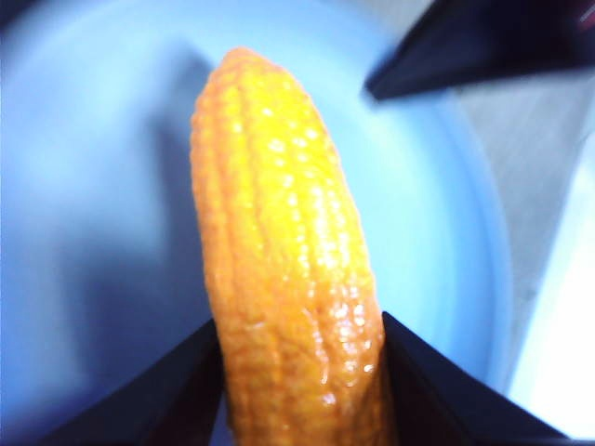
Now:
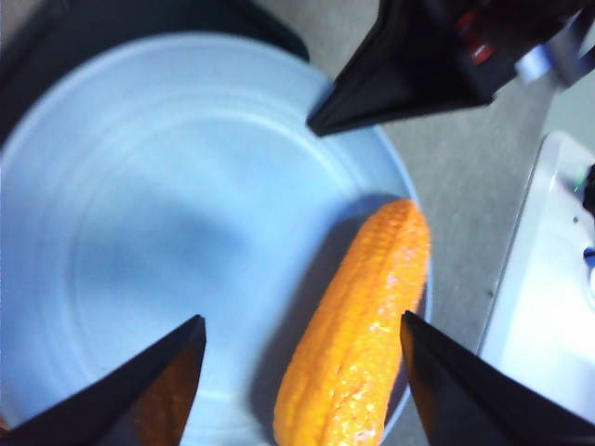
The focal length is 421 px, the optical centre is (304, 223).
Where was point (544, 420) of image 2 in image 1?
on the gripper
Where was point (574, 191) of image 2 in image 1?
out of view
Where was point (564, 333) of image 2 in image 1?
out of view
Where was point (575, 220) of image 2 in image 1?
out of view
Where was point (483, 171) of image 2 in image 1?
[526, 163]
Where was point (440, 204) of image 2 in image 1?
hidden
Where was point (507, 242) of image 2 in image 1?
[548, 241]
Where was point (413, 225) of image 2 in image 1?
moved
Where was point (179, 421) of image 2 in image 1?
on the gripper
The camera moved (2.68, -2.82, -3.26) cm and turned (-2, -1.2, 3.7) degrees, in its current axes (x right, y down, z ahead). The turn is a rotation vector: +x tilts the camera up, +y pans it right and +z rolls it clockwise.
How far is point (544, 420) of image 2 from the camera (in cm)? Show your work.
In image 1: it moves with the camera, so can't triangulate
Estimated depth: about 7.0 cm
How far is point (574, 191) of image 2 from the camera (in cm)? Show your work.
In image 1: out of view, so can't triangulate
Estimated depth: about 41.4 cm
